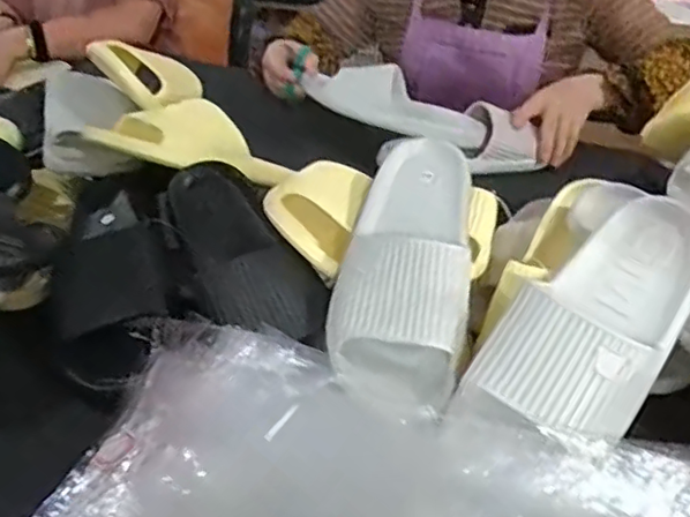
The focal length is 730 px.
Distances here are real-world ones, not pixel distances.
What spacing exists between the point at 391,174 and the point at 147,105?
1.044 feet

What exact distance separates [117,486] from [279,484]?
0.367 ft

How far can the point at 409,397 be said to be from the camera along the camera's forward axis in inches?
21.22

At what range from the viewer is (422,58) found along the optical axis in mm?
1185

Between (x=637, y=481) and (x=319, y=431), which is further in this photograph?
(x=319, y=431)

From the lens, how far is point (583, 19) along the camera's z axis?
3.775ft

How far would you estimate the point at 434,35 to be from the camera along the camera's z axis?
1176 millimetres

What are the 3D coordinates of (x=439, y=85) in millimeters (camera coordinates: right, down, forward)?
(154, -283, 1190)

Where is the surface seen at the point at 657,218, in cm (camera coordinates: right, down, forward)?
(24.5, -3.1, 56.9)

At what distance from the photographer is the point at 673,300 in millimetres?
557

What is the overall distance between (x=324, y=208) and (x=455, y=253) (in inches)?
5.74

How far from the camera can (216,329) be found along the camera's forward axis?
563 millimetres

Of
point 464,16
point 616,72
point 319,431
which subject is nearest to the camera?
point 319,431

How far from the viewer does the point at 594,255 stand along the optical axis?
1.889ft

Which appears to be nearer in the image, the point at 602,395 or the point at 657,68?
the point at 602,395

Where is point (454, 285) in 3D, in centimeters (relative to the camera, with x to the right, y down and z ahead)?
(8.6, 2.1, 57.0)

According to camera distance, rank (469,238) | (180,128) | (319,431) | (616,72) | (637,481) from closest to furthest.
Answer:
(637,481), (319,431), (469,238), (180,128), (616,72)

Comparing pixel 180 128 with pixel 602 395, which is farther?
pixel 180 128

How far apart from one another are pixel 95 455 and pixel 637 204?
1.486ft

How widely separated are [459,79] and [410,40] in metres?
0.11

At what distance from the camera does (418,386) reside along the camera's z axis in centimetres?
54.5

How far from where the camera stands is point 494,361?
53.1cm

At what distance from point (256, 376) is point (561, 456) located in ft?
0.74
